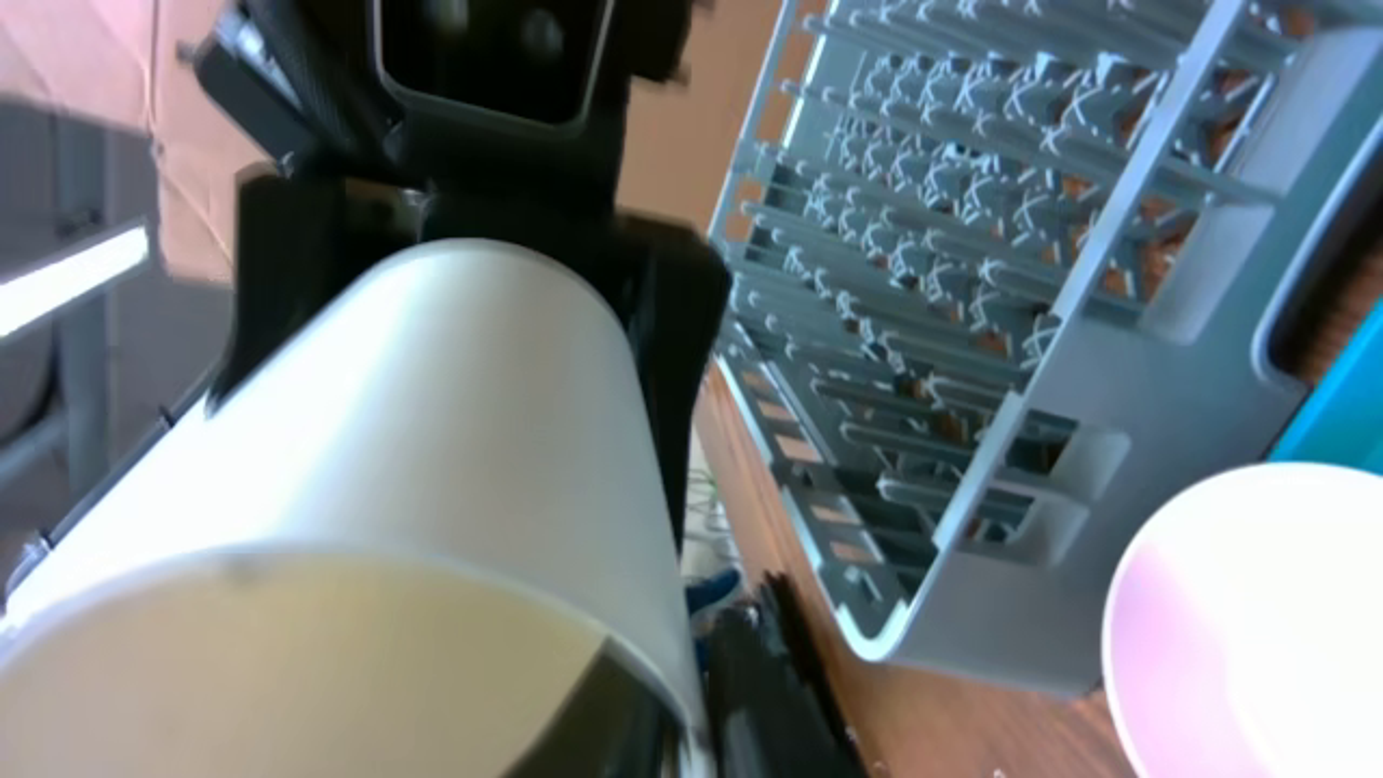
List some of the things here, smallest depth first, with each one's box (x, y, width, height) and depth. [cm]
1. pink cup: [1102, 462, 281, 316]; 23.7 cm
2. gray plastic dish rack: [711, 0, 672, 696]; 33.5 cm

